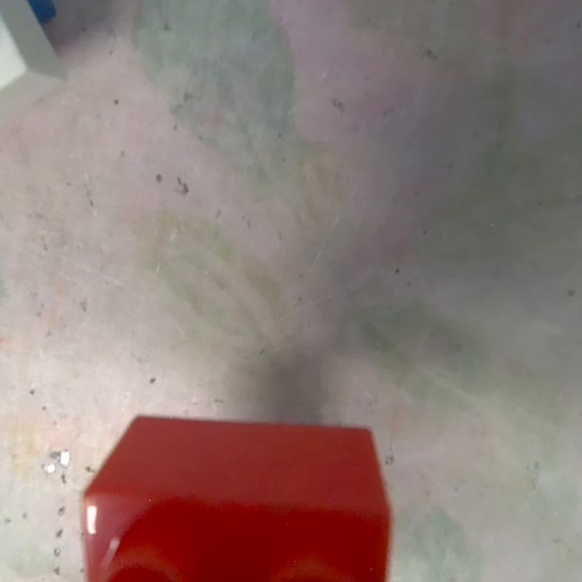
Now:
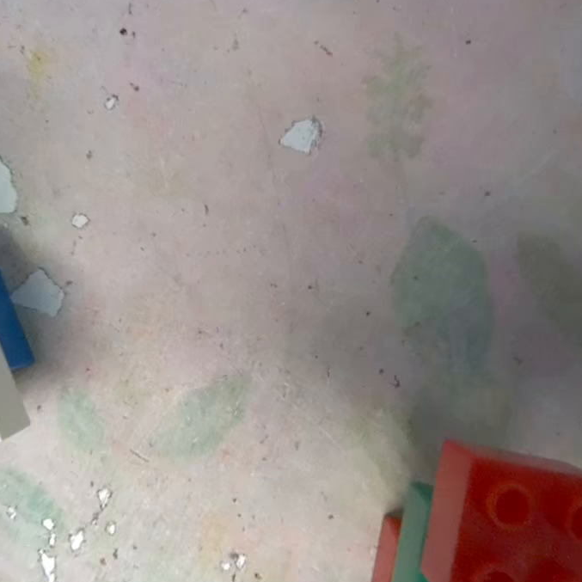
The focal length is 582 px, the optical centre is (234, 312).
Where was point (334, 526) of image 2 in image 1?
[158, 389]
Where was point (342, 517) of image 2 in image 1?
[164, 376]
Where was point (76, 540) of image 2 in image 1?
out of view
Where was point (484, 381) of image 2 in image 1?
[299, 149]
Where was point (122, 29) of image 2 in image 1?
out of view
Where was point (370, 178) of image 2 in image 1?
out of view
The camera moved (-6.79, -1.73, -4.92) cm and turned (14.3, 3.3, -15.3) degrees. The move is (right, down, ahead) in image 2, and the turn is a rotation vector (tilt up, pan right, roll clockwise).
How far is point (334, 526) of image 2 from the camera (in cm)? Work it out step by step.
In image 1: (158, 389)
Lens distortion: small, but non-square pixels can throw off triangulation
Depth by eye: about 18.6 cm
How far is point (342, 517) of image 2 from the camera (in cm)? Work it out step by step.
In image 1: (164, 376)
Lens distortion: small, but non-square pixels can throw off triangulation
Depth by eye: about 18.6 cm
